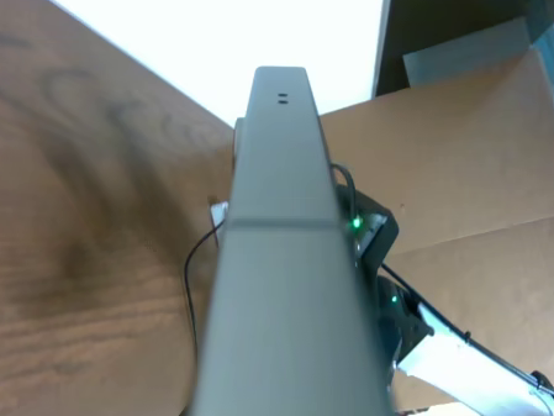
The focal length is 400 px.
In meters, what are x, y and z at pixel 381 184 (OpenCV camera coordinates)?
(0.282, -0.063, 1.079)

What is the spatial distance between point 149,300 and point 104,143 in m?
0.179

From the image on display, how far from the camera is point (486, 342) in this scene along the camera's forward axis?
1.009 metres

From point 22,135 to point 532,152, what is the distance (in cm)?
108.0

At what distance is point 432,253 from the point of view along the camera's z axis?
104.5cm

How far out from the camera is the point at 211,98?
0.799 metres

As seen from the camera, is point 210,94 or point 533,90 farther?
point 533,90

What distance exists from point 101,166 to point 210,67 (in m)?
0.315

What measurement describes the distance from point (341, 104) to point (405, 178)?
26.3 cm

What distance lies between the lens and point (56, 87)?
38.2cm

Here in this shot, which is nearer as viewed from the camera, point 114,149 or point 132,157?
point 114,149

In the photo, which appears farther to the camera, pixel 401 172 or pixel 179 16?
pixel 401 172

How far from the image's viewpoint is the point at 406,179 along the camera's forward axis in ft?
3.490

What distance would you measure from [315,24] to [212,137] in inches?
13.27

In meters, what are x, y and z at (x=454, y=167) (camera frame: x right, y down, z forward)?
(0.461, -0.106, 1.036)

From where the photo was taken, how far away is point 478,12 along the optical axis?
1083mm

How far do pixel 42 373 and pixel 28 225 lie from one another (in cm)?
11.0

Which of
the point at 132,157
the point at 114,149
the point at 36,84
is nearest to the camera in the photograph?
the point at 36,84

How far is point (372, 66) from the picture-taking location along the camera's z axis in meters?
0.869

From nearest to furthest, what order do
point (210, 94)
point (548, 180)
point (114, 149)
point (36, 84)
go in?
1. point (36, 84)
2. point (114, 149)
3. point (210, 94)
4. point (548, 180)

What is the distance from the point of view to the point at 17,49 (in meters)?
0.343

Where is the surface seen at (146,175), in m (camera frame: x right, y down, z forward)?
(-0.167, -0.041, 0.514)

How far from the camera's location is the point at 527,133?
996 mm
